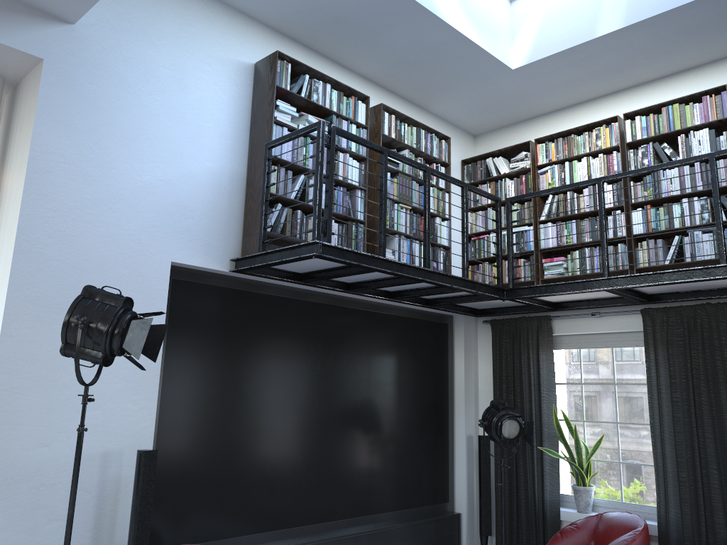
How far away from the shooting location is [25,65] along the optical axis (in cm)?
393

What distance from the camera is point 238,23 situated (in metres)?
5.00

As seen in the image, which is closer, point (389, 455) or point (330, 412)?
point (330, 412)

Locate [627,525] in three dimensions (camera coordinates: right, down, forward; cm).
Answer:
(206, 217, 490)

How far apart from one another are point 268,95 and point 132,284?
5.81 feet

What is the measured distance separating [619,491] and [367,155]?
3715mm

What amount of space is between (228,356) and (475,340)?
3.03 m

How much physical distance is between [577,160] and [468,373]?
2408mm

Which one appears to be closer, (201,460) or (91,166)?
(91,166)

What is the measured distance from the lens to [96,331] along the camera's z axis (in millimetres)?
3102

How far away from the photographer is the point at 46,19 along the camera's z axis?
12.8ft

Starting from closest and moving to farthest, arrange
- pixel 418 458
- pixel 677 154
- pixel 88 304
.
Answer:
pixel 88 304, pixel 677 154, pixel 418 458

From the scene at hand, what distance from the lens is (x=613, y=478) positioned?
222 inches

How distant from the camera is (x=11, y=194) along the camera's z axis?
381cm

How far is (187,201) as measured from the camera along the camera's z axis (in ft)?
14.5

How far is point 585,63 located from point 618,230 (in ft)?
5.02

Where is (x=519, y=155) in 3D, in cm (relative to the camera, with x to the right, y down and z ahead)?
(162, -95, 653)

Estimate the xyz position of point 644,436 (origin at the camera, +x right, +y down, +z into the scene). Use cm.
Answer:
(247, 166, 552)

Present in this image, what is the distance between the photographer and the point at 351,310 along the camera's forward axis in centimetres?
560

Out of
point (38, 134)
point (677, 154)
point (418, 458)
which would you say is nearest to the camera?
point (38, 134)

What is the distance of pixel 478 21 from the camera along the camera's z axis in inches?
215

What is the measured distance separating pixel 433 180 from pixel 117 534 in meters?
3.99
